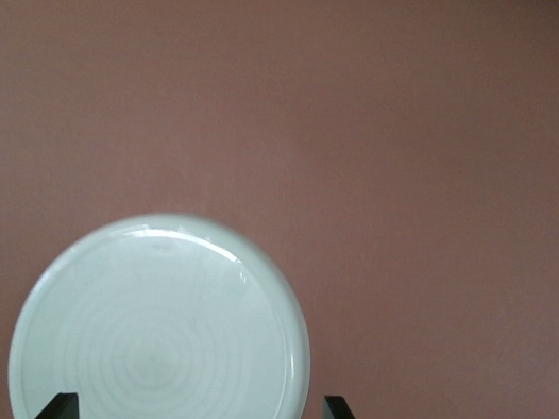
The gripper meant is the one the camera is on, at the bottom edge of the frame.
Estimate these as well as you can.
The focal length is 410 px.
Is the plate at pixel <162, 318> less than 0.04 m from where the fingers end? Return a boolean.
false
